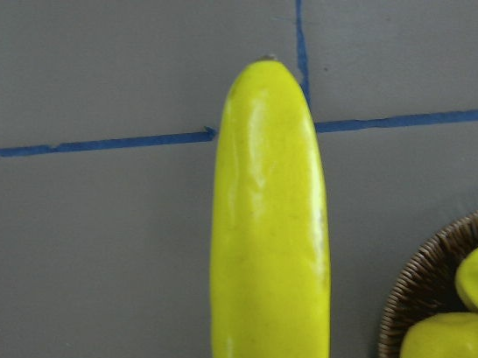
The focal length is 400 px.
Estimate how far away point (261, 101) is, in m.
0.13
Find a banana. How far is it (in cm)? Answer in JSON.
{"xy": [269, 249], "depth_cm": 11.8}
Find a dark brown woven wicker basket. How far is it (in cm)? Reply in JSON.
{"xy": [423, 292], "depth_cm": 30.6}
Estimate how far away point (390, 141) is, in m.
0.36
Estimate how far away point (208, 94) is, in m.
0.41
